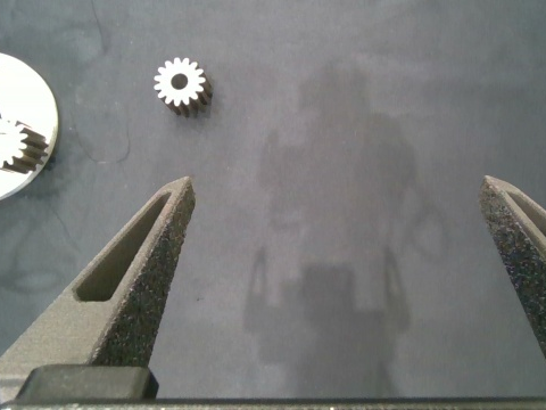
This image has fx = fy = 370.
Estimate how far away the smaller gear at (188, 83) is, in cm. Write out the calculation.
Physical size ≈ 4.0 cm
Opposite edges: (160, 98), (204, 76)
Size in the image = √((204 - 160)² + (98 - 76)²) = 49 px
Distance from the camera = focal length · physical size / size in the image = 370 · 4.0 / 49 = 30.2 cm
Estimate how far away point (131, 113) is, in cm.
32.6
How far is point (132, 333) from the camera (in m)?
0.081
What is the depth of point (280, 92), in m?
0.327
